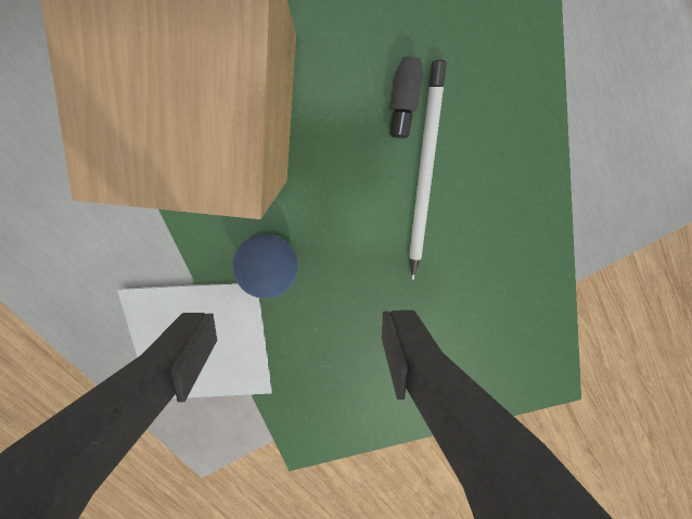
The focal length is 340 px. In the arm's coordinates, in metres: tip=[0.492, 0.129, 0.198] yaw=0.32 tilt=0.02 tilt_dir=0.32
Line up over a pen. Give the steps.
Pen: at (426, 161)
Spot straight below the gripper: (309, 231)
Gap right in the image: about 0.066 m
Gap up in the image: about 0.041 m
Image right, in the arm's axes = (cos(yaw), sin(yaw)) = (cos(0.32), sin(0.32)) = (0.949, 0.315)
Image up, in the arm's axes = (-sin(yaw), cos(yaw)) = (-0.315, 0.949)
Move = gap right * image right + gap up * image up = 0.066 * (0.949, 0.315) + 0.041 * (-0.315, 0.949) = (0.050, 0.060) m
New position = tip + move = (0.492, 0.129) + (0.050, 0.060) = (0.542, 0.189) m
Distance to move = sqrt(0.050^2 + 0.060^2) = 0.078 m
Lined up to begin with (within 0.02 m)? 0.078 >= 0.02, so no
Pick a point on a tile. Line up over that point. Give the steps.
Tile: at (234, 330)
Spot straight below the gripper: (309, 231)
Gap right in the image: about -0.053 m
Gap up in the image: about -0.069 m
Image right, in the arm's axes = (cos(yaw), sin(yaw)) = (cos(0.32), sin(0.32)) = (0.949, 0.315)
Image up, in the arm's axes = (-sin(yaw), cos(yaw)) = (-0.315, 0.949)
Move = gap right * image right + gap up * image up = -0.053 * (0.949, 0.315) + (-0.069) * (-0.315, 0.949) = (-0.029, -0.082) m
New position = tip + move = (0.492, 0.129) + (-0.029, -0.082) = (0.463, 0.047) m
Distance to move = sqrt((-0.029)^2 + (-0.082)^2) = 0.087 m
Lined up to begin with (within 0.02 m)? 0.087 >= 0.02, so no
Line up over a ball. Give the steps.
Ball: at (265, 266)
Spot straight below the gripper: (309, 231)
Gap right in the image: about -0.023 m
Gap up in the image: about -0.009 m
Image right, in the arm's axes = (cos(yaw), sin(yaw)) = (cos(0.32), sin(0.32)) = (0.949, 0.315)
Image up, in the arm's axes = (-sin(yaw), cos(yaw)) = (-0.315, 0.949)
Move = gap right * image right + gap up * image up = -0.023 * (0.949, 0.315) + (-0.009) * (-0.315, 0.949) = (-0.019, -0.016) m
New position = tip + move = (0.492, 0.129) + (-0.019, -0.016) = (0.473, 0.113) m
Distance to move = sqrt((-0.019)^2 + (-0.016)^2) = 0.025 m
Lined up to begin with (within 0.02 m)? 0.025 >= 0.02, so no
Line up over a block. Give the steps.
Block: at (174, 101)
Spot straight below the gripper: (309, 231)
Gap right in the image: about -0.035 m
Gap up in the image: about 0.066 m
Image right, in the arm's axes = (cos(yaw), sin(yaw)) = (cos(0.32), sin(0.32)) = (0.949, 0.315)
Image up, in the arm's axes = (-sin(yaw), cos(yaw)) = (-0.315, 0.949)
Move = gap right * image right + gap up * image up = -0.035 * (0.949, 0.315) + 0.066 * (-0.315, 0.949) = (-0.054, 0.052) m
New position = tip + move = (0.492, 0.129) + (-0.054, 0.052) = (0.438, 0.181) m
Distance to move = sqrt((-0.054)^2 + 0.052^2) = 0.075 m
Lined up to begin with (within 0.02 m)? 0.075 >= 0.02, so no
